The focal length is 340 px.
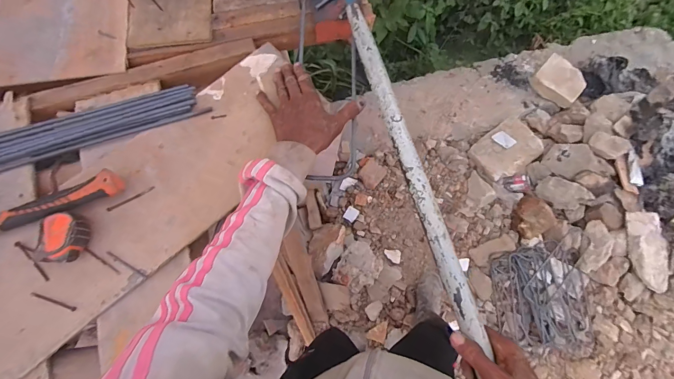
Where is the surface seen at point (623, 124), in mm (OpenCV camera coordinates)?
(1204, -272, 1445)

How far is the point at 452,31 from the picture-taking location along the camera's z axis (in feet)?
7.03

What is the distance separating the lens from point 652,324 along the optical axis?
4.477 feet

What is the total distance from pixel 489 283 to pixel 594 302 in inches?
15.99

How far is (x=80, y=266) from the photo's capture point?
1.637ft

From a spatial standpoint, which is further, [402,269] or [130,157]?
[402,269]

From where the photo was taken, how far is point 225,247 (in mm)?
407

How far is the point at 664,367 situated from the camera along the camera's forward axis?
132.9 cm

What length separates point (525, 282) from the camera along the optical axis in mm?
1375

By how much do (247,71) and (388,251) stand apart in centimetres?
104.0

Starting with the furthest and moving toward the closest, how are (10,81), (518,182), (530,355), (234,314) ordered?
1. (518,182)
2. (530,355)
3. (10,81)
4. (234,314)

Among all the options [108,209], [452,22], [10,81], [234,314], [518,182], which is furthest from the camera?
[452,22]

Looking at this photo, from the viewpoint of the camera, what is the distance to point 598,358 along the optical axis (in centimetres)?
132.6

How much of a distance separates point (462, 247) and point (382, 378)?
1.08 metres

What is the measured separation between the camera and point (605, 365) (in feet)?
4.33

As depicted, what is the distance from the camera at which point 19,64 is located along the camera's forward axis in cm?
60.6

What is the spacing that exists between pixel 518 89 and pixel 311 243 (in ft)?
3.96

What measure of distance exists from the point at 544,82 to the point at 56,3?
169.9cm

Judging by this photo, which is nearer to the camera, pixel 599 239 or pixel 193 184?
pixel 193 184

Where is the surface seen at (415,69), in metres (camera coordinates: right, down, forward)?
(0.467, -0.713, 2.049)

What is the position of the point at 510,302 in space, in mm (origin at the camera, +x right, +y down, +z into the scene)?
(695, 454, 1380)

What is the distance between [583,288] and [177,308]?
5.085 feet

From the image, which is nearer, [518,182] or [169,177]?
[169,177]
